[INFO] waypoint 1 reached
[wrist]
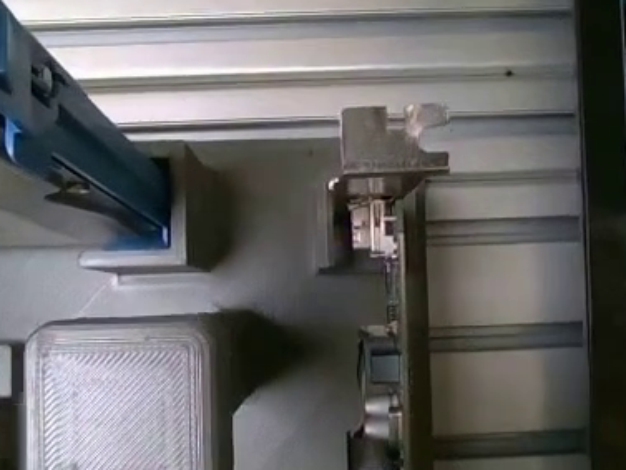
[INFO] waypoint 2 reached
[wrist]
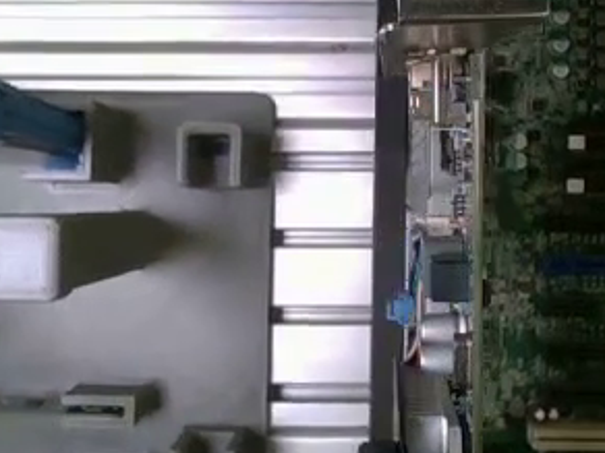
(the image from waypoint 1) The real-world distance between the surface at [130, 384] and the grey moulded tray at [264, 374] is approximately 5.6 inches.
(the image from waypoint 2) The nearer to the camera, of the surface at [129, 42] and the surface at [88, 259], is the surface at [88, 259].
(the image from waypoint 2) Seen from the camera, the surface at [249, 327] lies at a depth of 16.7 inches.
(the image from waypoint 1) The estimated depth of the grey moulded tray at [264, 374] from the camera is 9.2 inches.
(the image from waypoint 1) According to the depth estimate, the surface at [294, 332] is 9.2 inches from the camera.
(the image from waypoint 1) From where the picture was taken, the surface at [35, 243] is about 8.7 inches away.
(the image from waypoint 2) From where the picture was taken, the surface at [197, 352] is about 16.7 inches away.
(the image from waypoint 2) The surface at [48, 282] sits 11.2 inches from the camera.
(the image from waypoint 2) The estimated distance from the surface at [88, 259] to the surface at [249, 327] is 4.8 inches.
